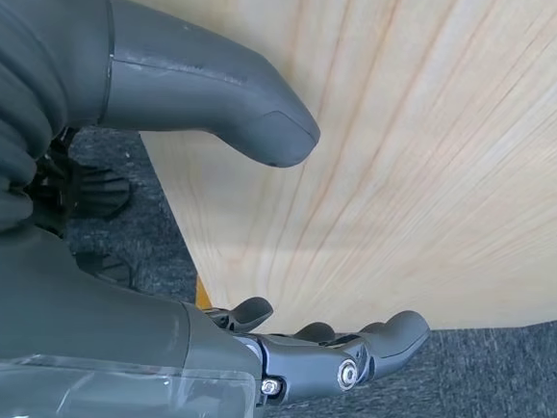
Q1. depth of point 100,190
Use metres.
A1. 0.561 metres

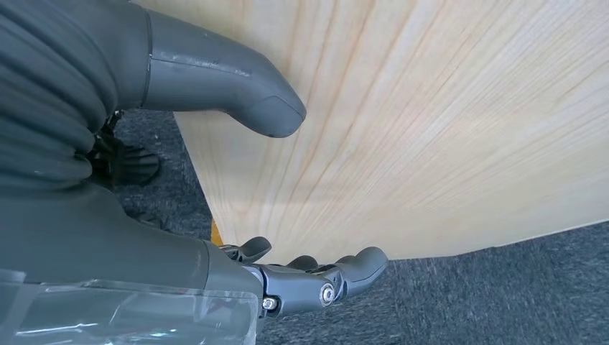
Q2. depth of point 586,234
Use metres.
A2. 0.656 metres

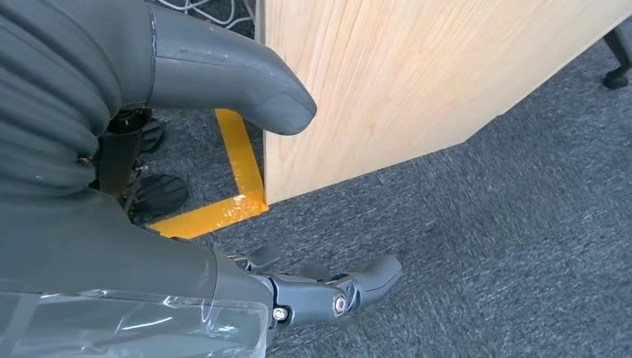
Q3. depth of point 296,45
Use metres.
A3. 0.224 metres

